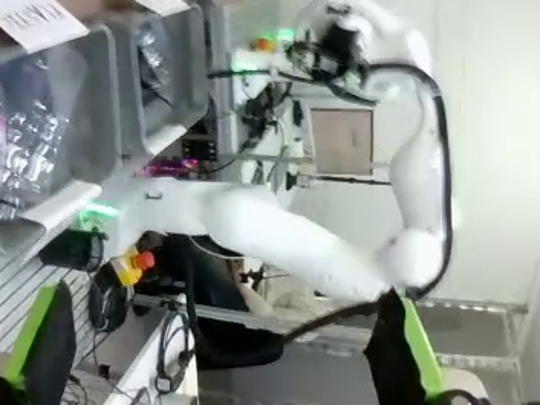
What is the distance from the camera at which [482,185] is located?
3.769m

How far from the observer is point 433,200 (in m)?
1.011

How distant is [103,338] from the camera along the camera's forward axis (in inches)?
49.22

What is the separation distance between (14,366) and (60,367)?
21mm

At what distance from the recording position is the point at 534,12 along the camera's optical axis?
3.162 meters

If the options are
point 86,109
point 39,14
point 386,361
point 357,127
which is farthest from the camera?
point 357,127

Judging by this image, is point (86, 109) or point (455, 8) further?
point (455, 8)

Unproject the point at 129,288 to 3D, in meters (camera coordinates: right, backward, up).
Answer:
(-0.339, -1.316, -0.212)

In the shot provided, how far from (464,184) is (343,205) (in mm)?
891

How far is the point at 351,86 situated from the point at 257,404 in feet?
9.165

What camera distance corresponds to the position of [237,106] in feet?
7.125

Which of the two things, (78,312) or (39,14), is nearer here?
(39,14)

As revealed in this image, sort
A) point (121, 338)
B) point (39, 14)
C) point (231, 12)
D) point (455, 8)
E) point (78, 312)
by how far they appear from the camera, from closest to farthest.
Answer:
point (39, 14) < point (78, 312) < point (121, 338) < point (231, 12) < point (455, 8)

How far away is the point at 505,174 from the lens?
3.699m

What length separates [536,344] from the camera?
372.0cm

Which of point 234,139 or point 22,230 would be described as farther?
point 234,139

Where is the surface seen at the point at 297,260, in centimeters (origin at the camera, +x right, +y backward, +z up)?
(5.2, -102.7, -10.8)

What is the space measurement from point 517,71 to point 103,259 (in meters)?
3.129

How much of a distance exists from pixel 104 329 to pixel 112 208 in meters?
0.338

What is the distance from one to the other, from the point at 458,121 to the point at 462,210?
2.198 feet

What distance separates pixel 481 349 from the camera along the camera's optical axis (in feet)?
12.728

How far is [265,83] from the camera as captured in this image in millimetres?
2259

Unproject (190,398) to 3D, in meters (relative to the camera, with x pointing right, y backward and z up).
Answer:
(-0.199, -1.409, -0.524)
